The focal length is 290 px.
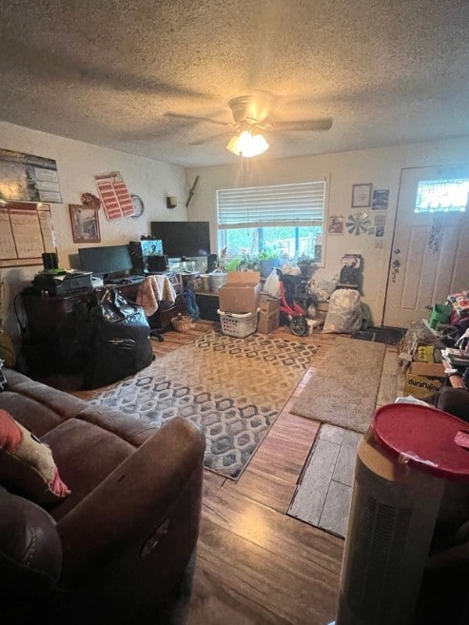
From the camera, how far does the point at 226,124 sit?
8.12 ft

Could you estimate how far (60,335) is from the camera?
2684 mm

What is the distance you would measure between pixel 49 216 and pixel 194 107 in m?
1.93

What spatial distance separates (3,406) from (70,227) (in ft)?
8.02

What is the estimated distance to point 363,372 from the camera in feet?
9.01

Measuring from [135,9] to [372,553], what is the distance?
217cm

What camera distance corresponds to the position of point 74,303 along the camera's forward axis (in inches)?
113

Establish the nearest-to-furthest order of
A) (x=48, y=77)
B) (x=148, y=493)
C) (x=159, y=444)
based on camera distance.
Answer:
(x=148, y=493)
(x=159, y=444)
(x=48, y=77)

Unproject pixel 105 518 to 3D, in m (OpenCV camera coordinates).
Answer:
(-0.34, 0.55, 0.77)

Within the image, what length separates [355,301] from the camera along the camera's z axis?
3.71m

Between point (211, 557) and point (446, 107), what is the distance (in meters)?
3.43

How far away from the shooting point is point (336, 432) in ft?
6.44

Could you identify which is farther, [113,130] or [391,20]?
[113,130]

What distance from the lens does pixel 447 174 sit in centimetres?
324

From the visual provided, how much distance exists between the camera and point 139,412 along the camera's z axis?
223 cm

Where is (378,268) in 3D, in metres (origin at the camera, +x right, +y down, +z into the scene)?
(1.95, -0.59, 3.83)

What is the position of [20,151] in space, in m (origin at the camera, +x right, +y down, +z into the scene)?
(-2.05, -1.54, 2.86)

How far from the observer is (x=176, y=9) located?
1297mm

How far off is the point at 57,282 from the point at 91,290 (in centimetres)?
34

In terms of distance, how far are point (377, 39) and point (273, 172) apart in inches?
108

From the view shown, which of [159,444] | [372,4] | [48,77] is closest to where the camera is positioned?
[159,444]

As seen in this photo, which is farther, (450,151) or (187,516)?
(450,151)

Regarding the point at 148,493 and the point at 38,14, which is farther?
the point at 38,14
